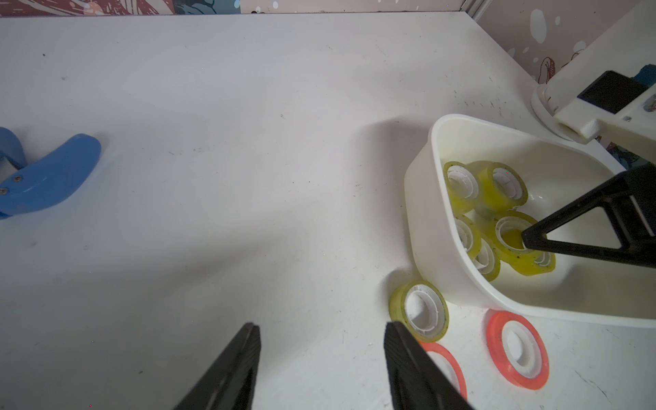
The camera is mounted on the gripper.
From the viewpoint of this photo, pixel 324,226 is 21 cm away.
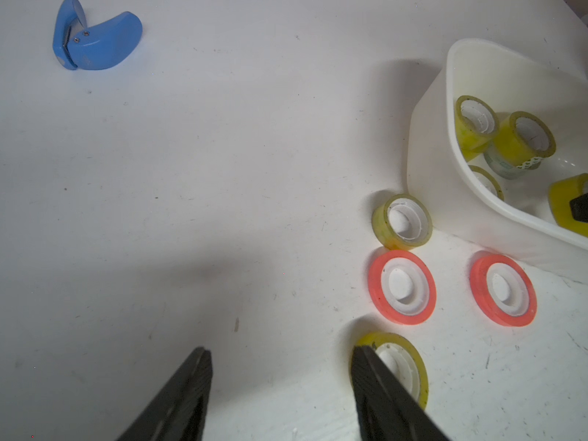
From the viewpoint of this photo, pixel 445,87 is 19 cm away.
